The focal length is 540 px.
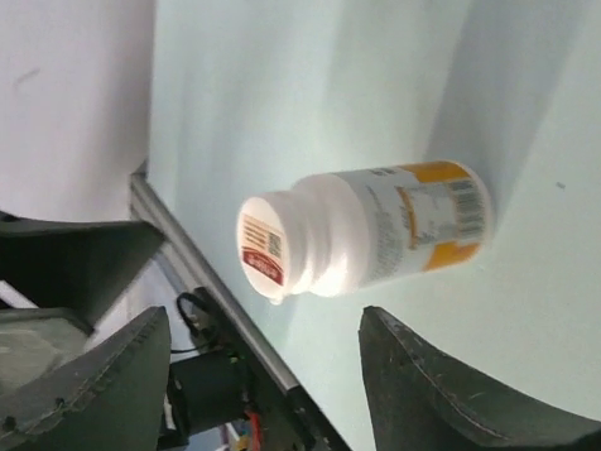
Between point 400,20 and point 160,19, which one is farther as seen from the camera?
point 160,19

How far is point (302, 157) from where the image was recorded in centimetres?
35.8

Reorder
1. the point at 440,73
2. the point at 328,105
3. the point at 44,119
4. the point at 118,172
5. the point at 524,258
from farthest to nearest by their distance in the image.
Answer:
1. the point at 118,172
2. the point at 44,119
3. the point at 328,105
4. the point at 440,73
5. the point at 524,258

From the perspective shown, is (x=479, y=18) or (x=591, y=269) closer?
(x=591, y=269)

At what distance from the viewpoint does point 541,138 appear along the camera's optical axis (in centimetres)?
22.2

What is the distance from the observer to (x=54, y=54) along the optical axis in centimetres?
53.6

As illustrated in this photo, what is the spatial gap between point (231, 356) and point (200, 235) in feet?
0.41

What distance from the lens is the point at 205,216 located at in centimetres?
49.9

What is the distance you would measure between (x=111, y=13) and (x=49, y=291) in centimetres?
39.2

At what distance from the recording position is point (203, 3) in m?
0.44

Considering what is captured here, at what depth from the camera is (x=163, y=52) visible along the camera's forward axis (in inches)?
20.69

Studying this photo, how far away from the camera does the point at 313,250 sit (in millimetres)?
195

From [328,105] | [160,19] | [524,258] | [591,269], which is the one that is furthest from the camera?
[160,19]

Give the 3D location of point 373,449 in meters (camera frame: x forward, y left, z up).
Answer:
(0.339, -0.045, -0.141)

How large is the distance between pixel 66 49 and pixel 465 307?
1.545 ft

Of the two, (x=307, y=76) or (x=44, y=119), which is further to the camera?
(x=44, y=119)

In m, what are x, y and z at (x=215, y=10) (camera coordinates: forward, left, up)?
(0.427, 0.067, 0.166)

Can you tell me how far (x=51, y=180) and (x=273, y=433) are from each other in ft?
1.25

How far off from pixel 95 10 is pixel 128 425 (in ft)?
1.75

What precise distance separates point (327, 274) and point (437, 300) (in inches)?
3.95

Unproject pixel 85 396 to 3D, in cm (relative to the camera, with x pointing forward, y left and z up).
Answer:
(8.1, 3.4, -2.7)

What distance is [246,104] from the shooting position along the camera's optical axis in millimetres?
409

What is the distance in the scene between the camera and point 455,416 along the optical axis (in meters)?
0.08
